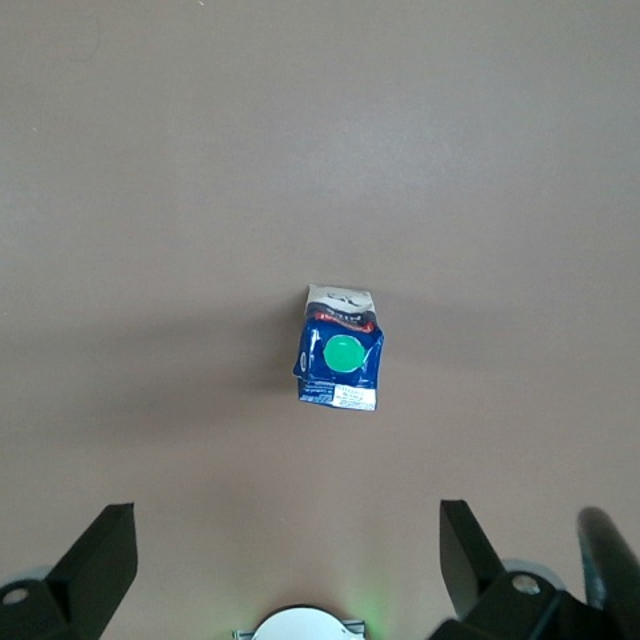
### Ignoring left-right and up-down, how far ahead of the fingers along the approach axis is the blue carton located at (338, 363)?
Something like 0.280 metres.

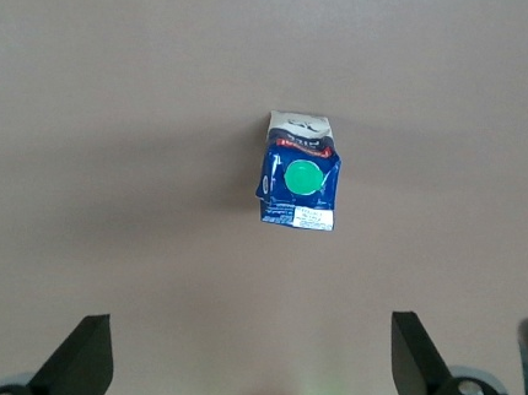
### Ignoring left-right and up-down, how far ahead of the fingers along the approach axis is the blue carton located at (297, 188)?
Something like 0.274 metres.

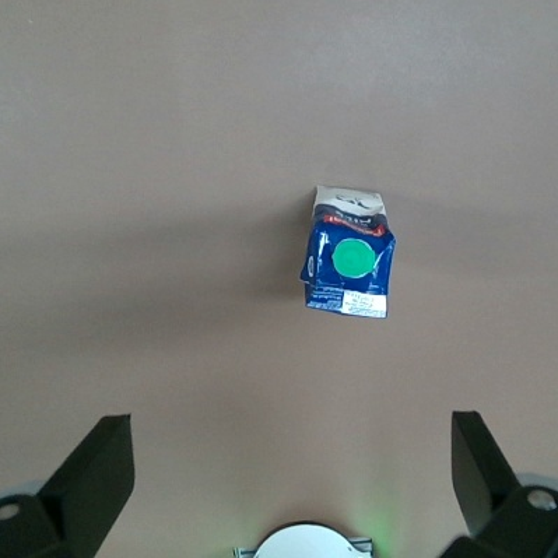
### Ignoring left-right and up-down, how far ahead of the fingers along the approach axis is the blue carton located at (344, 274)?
Something like 0.282 metres.

